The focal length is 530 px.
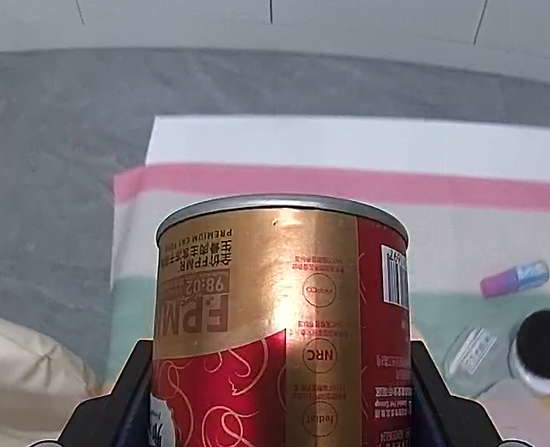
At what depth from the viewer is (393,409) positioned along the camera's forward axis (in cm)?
8.8

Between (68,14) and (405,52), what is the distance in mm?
819

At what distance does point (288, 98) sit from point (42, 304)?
66.0 cm

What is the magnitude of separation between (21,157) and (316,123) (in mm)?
831

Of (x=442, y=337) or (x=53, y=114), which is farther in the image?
(x=53, y=114)

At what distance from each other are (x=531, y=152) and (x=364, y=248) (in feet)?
1.45

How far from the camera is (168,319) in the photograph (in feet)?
0.31

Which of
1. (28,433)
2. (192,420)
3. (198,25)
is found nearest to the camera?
(192,420)

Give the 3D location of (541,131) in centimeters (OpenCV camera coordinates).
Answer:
(27.0, -9.3, 47.6)

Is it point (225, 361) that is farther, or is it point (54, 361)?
point (54, 361)

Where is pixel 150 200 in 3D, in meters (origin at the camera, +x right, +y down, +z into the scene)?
(-0.106, -0.020, 0.438)

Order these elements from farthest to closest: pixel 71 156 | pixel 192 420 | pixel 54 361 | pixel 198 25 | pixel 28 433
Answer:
pixel 198 25
pixel 71 156
pixel 28 433
pixel 54 361
pixel 192 420

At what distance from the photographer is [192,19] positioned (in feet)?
3.73

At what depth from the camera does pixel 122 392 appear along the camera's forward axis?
92mm

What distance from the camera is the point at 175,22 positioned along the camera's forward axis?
1.15m

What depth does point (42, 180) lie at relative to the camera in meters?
1.02

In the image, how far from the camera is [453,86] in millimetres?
1137

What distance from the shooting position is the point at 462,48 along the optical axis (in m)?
1.11

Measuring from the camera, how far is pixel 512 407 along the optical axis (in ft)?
1.05

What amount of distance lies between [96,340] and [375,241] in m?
0.84

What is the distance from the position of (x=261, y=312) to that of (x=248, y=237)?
13 millimetres

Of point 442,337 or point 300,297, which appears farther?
point 442,337

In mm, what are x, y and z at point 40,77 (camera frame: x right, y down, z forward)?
(-590, -366, 1189)
